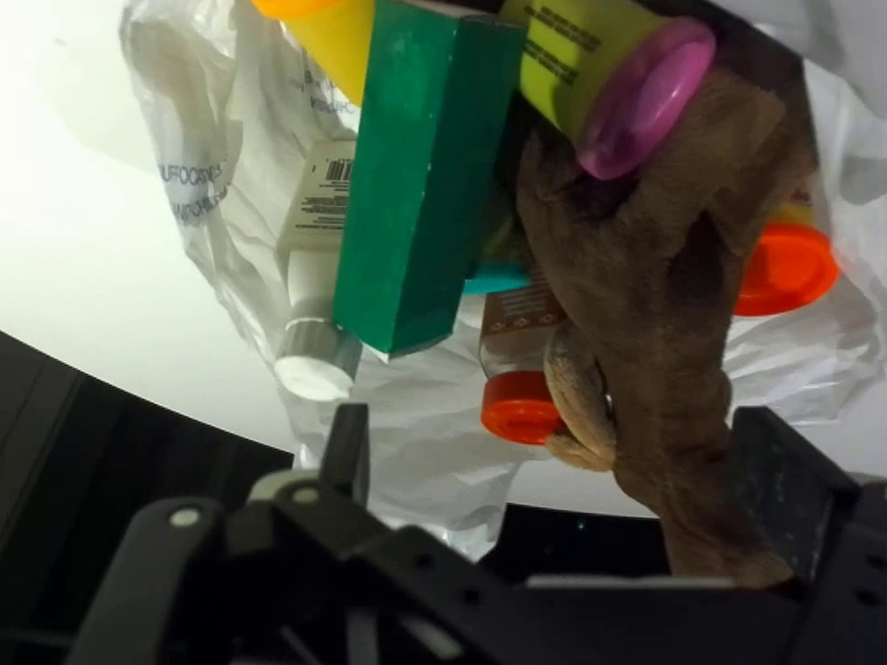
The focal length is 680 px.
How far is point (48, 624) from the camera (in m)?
1.589
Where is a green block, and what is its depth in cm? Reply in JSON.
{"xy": [446, 49], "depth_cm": 18.9}
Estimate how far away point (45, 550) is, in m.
1.595
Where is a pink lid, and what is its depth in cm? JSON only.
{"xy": [648, 90], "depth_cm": 20.1}
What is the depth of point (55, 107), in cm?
32.4
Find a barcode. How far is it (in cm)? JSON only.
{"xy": [332, 174], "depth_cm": 28.7}
